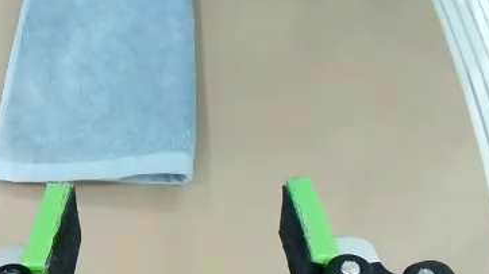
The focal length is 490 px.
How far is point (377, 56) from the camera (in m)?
0.487
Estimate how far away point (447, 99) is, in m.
0.463
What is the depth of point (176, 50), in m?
0.471
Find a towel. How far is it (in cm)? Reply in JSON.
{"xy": [97, 99], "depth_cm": 44.0}
